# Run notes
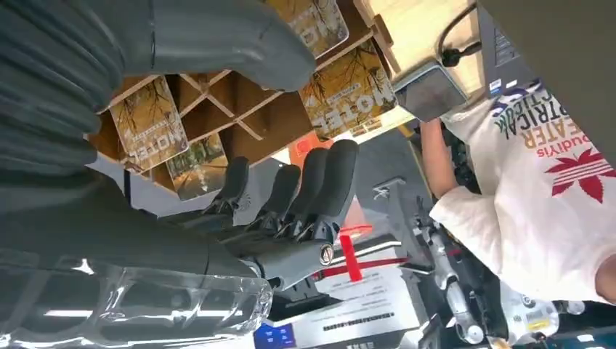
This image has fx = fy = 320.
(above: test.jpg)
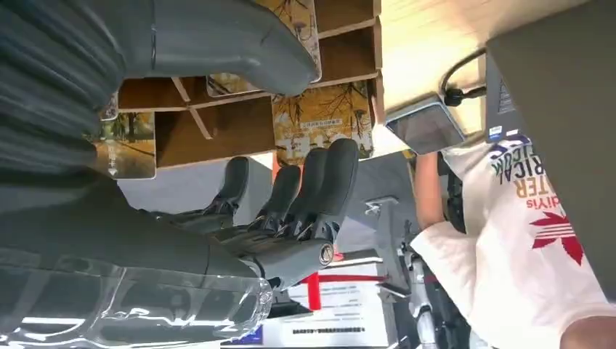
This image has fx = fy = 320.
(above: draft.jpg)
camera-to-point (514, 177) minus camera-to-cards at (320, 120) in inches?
Roughly 22.3 inches farther from the camera.

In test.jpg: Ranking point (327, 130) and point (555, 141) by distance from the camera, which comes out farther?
The more distant is point (555, 141).

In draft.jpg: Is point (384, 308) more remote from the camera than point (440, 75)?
Yes

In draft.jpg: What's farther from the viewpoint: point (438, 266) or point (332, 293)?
That would be point (332, 293).

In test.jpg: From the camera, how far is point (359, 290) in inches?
I'd say 203.2 inches.

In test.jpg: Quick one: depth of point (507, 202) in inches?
Point (507, 202) sits about 29.7 inches away.

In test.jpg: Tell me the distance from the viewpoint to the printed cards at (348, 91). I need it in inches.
That's 7.7 inches.

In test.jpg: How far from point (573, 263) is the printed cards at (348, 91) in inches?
Just about 30.4 inches.

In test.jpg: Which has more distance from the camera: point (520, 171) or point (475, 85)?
The farther one is point (520, 171).

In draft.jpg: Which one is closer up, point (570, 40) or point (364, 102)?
point (364, 102)

